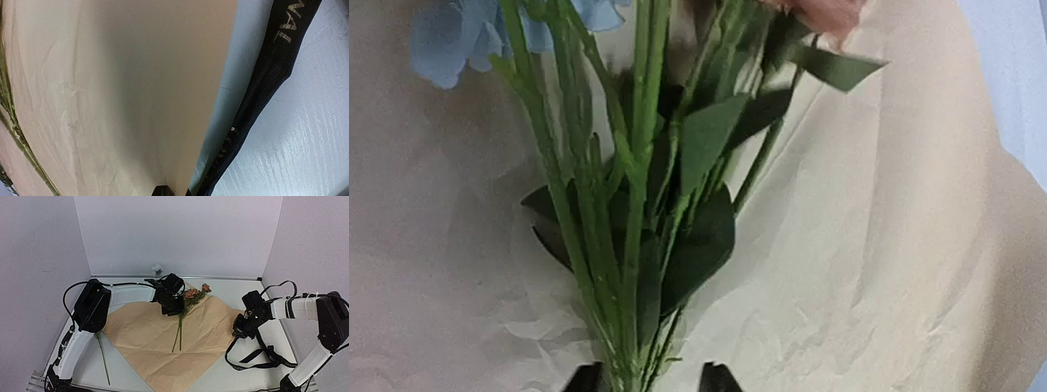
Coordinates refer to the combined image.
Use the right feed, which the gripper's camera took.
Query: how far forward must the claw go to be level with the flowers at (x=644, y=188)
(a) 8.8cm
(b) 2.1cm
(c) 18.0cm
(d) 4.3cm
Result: (b) 2.1cm
